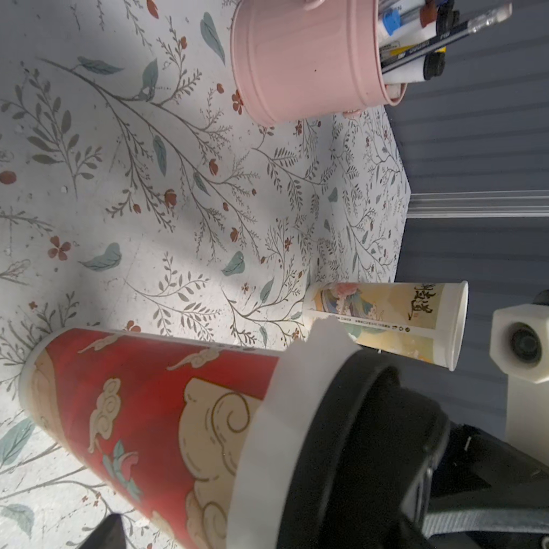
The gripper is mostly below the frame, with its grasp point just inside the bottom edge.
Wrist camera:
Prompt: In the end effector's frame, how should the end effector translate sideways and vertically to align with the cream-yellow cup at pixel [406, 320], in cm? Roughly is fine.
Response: Move the gripper 16cm to the right and 8cm down.

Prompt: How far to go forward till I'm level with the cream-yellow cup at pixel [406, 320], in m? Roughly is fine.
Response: 0.27m ahead.

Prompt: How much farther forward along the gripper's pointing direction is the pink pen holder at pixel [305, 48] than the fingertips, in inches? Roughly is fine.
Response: 10in forward.

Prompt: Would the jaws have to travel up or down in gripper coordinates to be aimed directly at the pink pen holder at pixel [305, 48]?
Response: In the gripper's frame, pointing straight at the pink pen holder at pixel [305, 48] requires the gripper to move up.

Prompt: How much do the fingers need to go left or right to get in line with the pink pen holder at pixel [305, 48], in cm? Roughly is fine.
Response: Maybe 4cm to the right.

